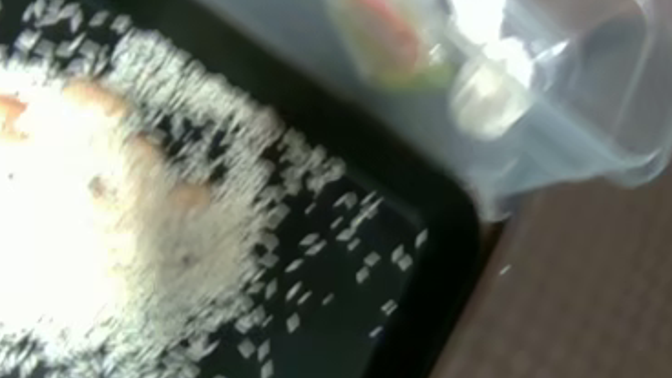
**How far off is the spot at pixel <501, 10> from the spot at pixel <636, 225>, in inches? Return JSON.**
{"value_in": 6.4}

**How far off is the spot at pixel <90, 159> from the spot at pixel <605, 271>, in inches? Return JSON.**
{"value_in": 11.4}

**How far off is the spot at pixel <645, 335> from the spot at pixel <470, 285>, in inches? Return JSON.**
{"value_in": 5.2}

